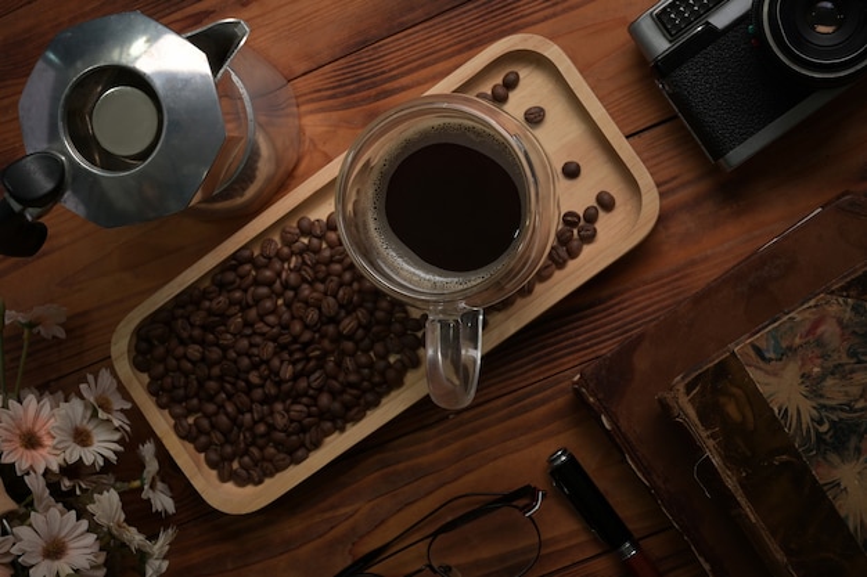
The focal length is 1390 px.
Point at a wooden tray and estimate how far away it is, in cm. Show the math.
Location: (316, 201)
Edges: (162, 442), (611, 122)
Size in the image = √((611 − 162)² + (442 − 122)²) = 551 px
Real size ≈ 25.7 cm
Depth = focal length × real size / size in the image = 1390 × 25.7 / 551 = 64.8 cm
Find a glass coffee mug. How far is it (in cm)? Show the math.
Location: (446, 222)
Edges: (441, 94), (457, 407)
Size in the image = √((457 − 441)² + (407 − 94)²) = 313 px
Real size ≈ 13.7 cm
Depth = focal length × real size / size in the image = 1390 × 13.7 / 313 = 60.8 cm
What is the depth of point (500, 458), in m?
0.671
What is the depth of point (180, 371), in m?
0.669
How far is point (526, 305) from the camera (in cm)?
64.1
